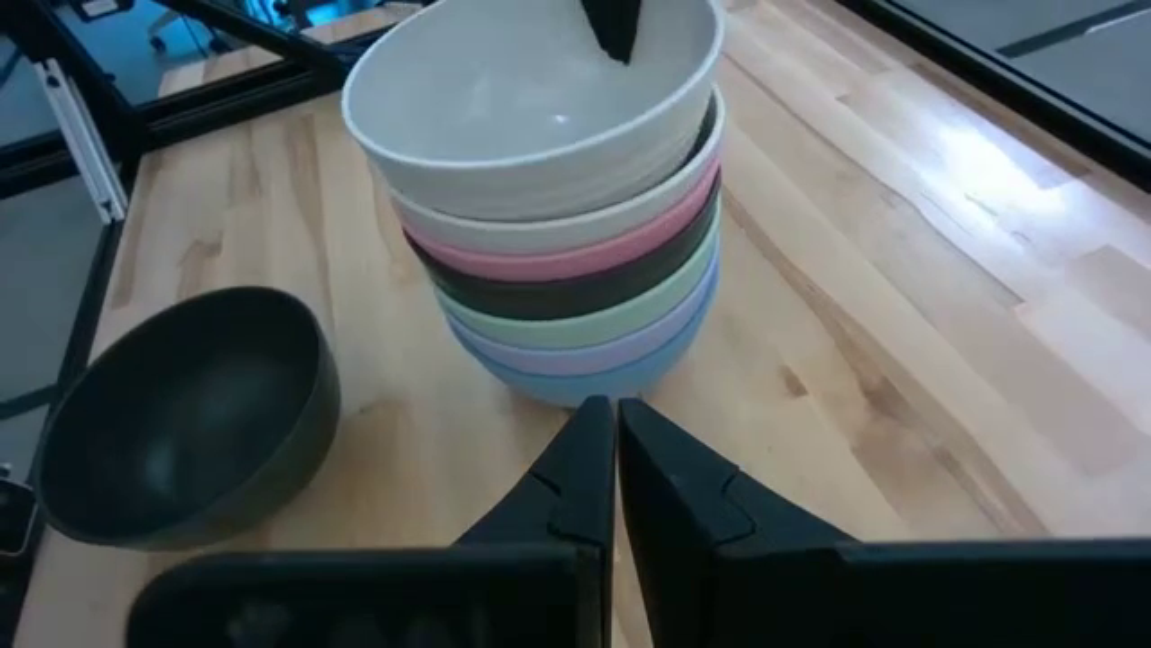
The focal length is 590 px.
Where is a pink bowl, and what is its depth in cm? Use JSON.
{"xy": [578, 261], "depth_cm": 21.6}
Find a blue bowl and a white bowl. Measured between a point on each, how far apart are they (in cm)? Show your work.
Blue bowl: at (562, 389), depth ≈ 28.1 cm
White bowl: at (513, 128), depth ≈ 29.1 cm
Offset in the image plane ≈ 13.1 cm
Depth offset = 29.1 - 28.1 = 1.0 cm
Total distance = √(offset in the image plane² + depth offset²) = √(13.1² + 1.0²) = 13.1 cm
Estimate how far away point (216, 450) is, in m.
0.340
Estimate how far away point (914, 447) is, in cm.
30.0
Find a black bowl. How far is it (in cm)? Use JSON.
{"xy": [198, 416], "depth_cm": 35.1}
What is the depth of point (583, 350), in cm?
25.5
